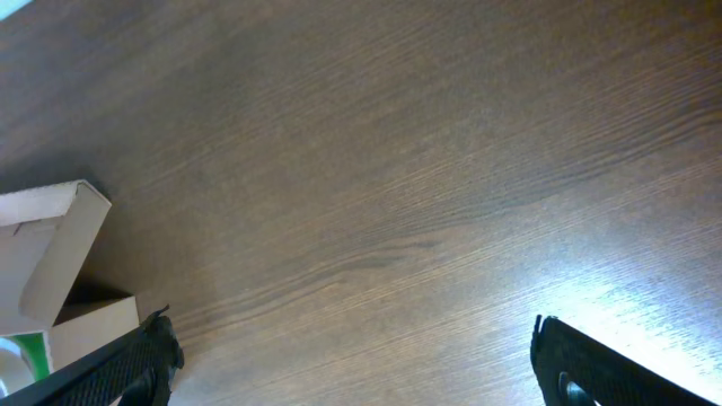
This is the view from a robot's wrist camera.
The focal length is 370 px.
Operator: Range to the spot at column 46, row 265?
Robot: The camera is 32.2 cm from the spot at column 46, row 265.
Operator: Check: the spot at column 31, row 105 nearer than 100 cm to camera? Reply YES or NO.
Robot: YES
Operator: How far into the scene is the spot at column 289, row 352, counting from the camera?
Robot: I'd say 38.1 cm.
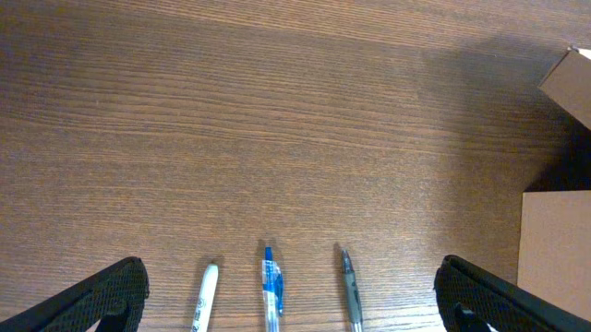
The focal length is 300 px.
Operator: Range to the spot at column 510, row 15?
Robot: The camera is 31.2 cm from the spot at column 510, row 15.
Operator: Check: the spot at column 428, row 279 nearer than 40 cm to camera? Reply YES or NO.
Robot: YES
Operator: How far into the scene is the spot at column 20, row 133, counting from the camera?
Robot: I'd say 23.1 cm.
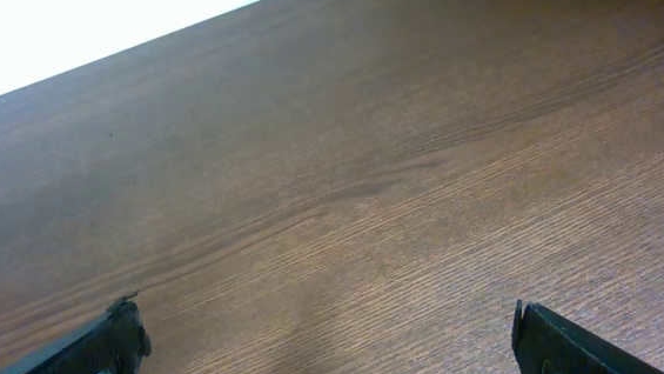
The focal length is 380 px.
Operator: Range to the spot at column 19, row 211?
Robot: The camera is 34.5 cm from the spot at column 19, row 211.
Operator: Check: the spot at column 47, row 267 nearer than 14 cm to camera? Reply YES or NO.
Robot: NO
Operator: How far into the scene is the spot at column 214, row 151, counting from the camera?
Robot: I'd say 35.0 cm.
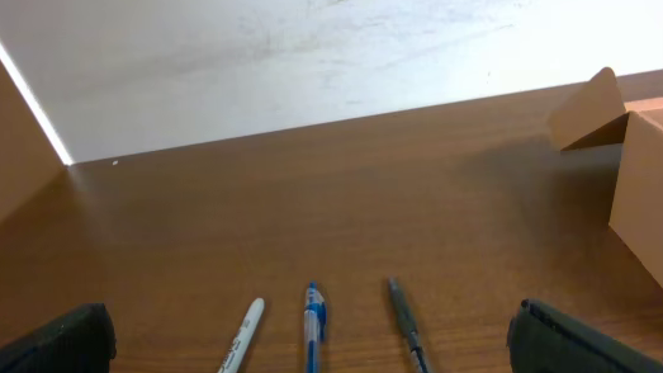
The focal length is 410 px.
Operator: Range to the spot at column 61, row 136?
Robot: The camera is 67.5 cm from the spot at column 61, row 136.
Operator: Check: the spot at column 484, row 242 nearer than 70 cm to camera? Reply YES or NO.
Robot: YES
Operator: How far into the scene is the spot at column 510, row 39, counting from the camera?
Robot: I'd say 55.0 cm.
